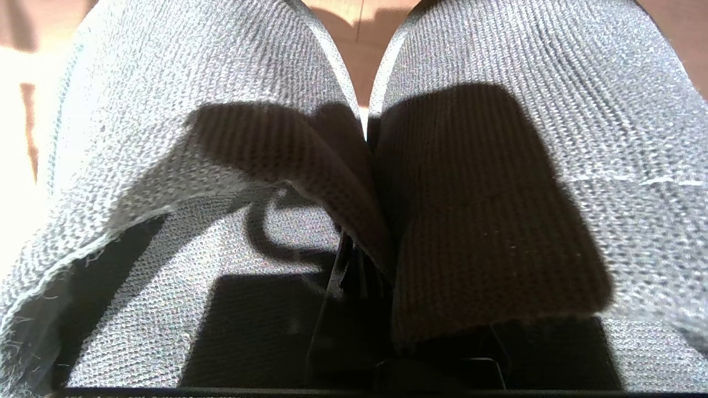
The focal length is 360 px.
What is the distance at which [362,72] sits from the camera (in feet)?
1.348
